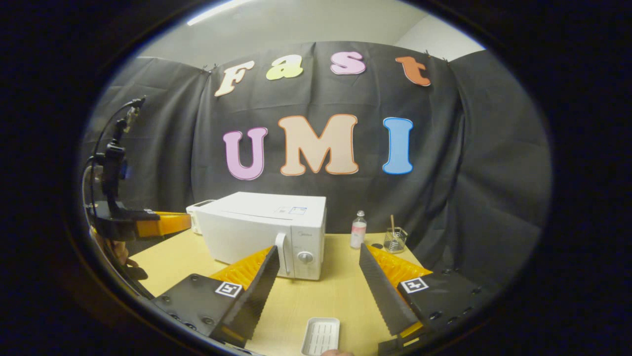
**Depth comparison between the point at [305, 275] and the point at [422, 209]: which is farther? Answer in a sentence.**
Out of the point at [305, 275] and the point at [422, 209], the one further from the camera is the point at [422, 209].

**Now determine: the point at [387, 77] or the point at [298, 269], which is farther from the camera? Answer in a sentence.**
Out of the point at [387, 77] and the point at [298, 269], the one further from the camera is the point at [387, 77].

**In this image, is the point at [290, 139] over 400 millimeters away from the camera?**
Yes

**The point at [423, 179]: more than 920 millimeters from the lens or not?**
No

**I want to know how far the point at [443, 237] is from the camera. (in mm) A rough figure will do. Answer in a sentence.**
From the viewpoint of this photo, the point at [443, 237] is 643 millimeters away.

